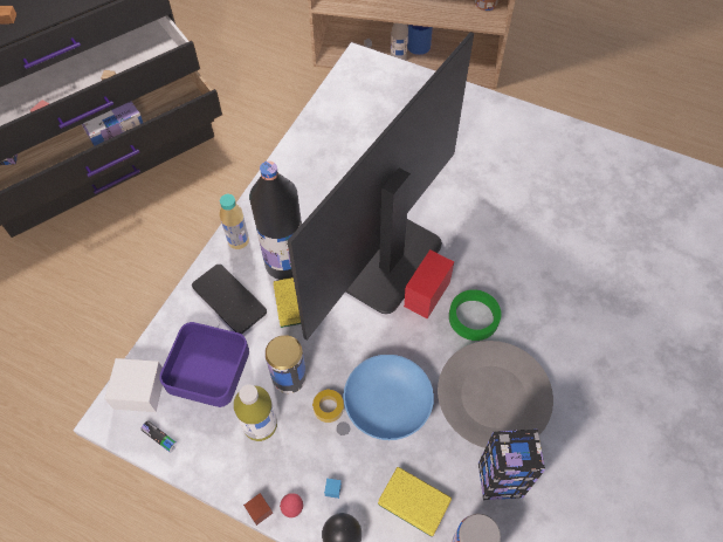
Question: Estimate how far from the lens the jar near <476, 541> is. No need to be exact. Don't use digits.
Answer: four feet

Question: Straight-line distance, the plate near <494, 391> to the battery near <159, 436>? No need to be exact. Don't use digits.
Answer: two feet

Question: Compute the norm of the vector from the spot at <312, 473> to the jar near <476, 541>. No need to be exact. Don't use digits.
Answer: one foot

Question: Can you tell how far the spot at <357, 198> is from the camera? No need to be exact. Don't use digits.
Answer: four feet

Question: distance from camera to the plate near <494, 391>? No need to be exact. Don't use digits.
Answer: four feet

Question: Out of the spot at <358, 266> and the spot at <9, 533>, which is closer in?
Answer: the spot at <358, 266>

